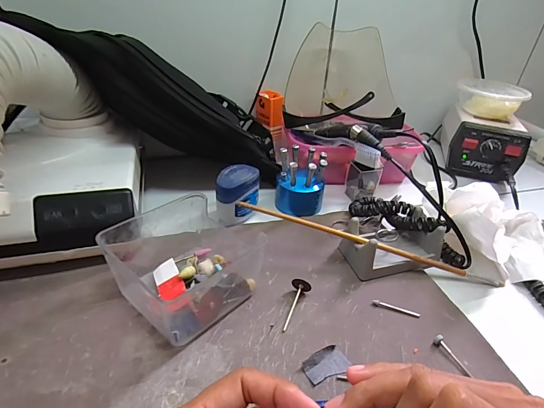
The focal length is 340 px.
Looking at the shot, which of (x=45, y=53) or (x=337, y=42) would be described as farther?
(x=337, y=42)

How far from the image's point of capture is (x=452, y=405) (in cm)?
12.7

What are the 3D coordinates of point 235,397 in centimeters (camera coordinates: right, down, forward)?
(-1.8, 9.8, 17.6)

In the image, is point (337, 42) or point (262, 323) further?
point (337, 42)

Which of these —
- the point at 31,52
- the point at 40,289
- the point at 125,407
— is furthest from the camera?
the point at 40,289

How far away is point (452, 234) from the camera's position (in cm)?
36.1

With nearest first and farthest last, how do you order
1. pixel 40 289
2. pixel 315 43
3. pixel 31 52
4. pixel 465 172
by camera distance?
pixel 31 52
pixel 40 289
pixel 315 43
pixel 465 172

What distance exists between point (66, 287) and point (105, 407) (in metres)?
0.121

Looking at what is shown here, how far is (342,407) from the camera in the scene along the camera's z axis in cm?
16.8

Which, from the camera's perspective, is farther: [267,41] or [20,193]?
[267,41]

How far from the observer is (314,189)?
16.24 inches

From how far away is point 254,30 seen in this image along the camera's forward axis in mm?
458

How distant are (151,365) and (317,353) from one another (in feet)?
0.393

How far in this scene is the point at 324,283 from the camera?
322 millimetres

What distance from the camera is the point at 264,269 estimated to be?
0.334 m

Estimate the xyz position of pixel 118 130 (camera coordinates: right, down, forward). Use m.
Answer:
(-0.172, -0.083, 0.407)

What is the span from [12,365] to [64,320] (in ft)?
0.131

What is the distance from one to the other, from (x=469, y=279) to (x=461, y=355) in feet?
0.305

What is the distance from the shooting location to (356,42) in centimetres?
46.6

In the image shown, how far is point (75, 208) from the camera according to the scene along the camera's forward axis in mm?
305

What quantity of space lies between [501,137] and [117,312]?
1.722 ft

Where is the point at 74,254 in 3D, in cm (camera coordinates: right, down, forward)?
(-17.0, 4.4, 31.4)

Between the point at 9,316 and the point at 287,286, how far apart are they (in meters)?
0.217
